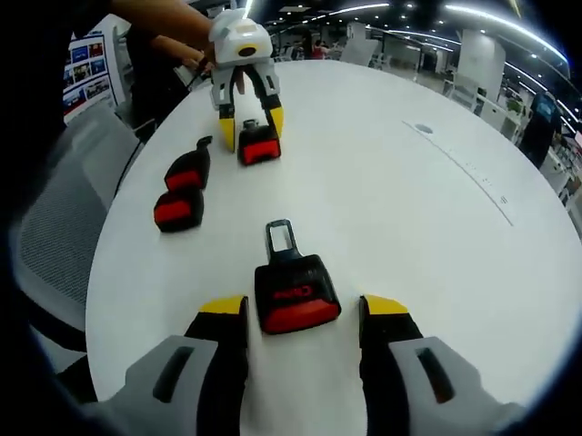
- For point <271, 149> and point <337, 372>, whose distance to the camera is larger?
= point <271, 149>
- For point <153, 170> and point <436, 89>, whose distance to the camera is larger?
= point <436, 89>
- For point <416, 94> and point <232, 135>, whose distance to the camera is larger?
= point <416, 94>
- What's the z-distance of point <459, 174> from the camera (centimeters)? Leave out the unit.
= 21.2
